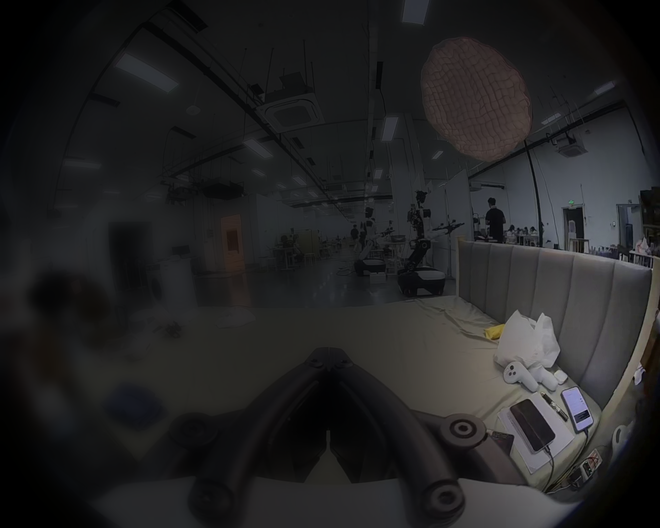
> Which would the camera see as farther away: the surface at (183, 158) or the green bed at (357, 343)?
The surface at (183, 158) is the farther one.
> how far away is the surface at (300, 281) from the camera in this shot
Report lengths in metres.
4.6 metres or so.
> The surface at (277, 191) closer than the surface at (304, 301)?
Nope.
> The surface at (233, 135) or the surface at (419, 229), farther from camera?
The surface at (233, 135) is deeper.
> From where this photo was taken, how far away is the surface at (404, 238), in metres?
Roughly 4.1 metres.
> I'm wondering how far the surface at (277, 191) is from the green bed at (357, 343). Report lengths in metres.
It's about 8.4 metres.
